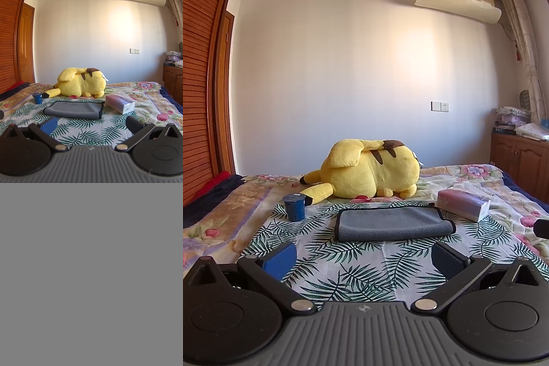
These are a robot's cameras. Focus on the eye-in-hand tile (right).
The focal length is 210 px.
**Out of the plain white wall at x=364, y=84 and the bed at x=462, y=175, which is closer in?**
bed

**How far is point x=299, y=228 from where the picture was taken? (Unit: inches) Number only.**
19.4

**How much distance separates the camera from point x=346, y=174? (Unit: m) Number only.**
0.701

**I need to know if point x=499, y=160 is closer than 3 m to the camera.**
Yes

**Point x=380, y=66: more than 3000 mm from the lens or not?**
No

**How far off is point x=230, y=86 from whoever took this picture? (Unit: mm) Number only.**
1420

